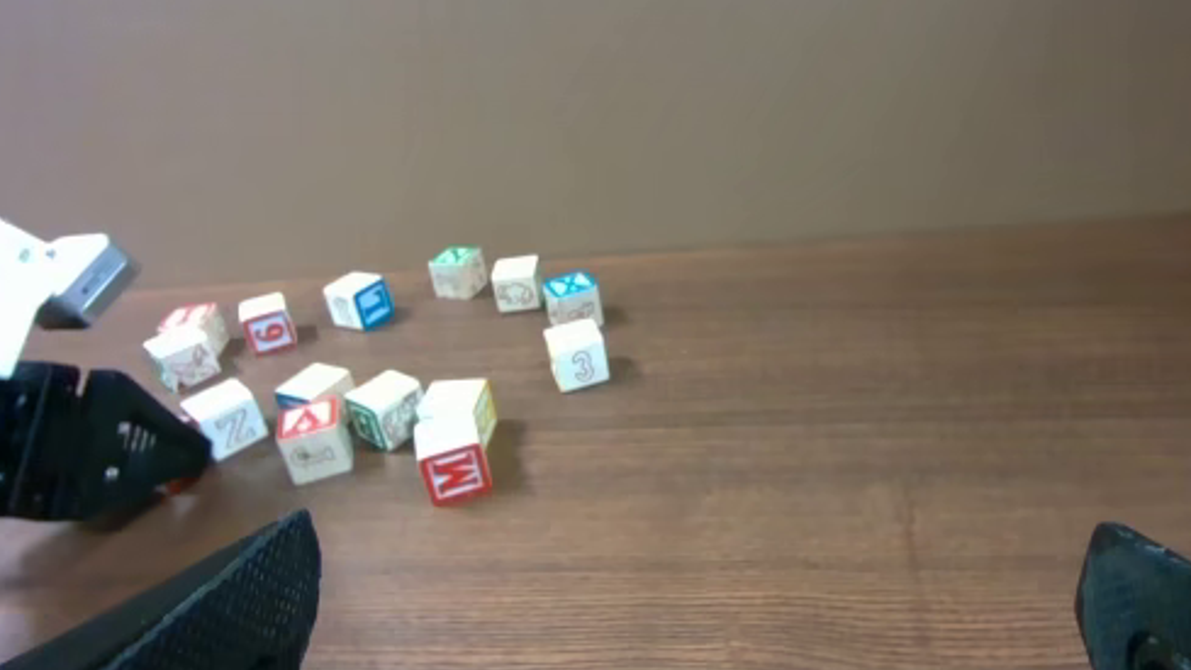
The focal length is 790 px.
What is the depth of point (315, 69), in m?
0.59
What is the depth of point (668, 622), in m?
0.31
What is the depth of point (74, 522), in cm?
36.2
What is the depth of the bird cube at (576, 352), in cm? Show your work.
Actual size: about 3.9 cm
Edges: (570, 322), (584, 386)
Apparent size = sqrt((584 - 570)^2 + (386 - 322)^2) = 66 px
Distance = focal length * actual size / apparent size = 790 * 3.9 / 66 = 46.7 cm
